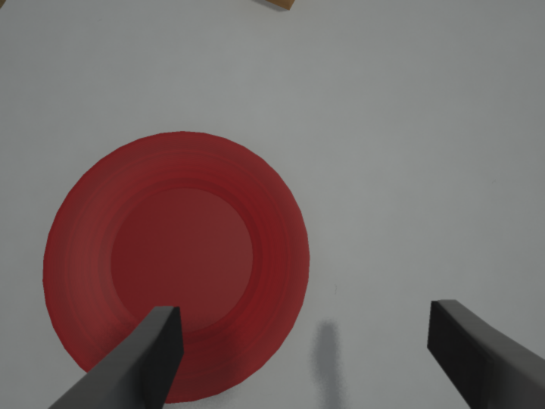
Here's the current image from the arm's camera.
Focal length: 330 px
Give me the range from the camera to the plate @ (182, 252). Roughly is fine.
9 in.
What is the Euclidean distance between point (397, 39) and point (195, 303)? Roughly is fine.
10 in.
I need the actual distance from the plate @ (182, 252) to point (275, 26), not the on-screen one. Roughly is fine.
7 in.
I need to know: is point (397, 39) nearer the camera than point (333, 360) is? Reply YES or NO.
NO.
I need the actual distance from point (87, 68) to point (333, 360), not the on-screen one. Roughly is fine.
11 in.
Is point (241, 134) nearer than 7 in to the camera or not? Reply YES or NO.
NO.
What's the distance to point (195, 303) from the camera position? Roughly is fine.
8 in.
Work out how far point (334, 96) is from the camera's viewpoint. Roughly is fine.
10 in.
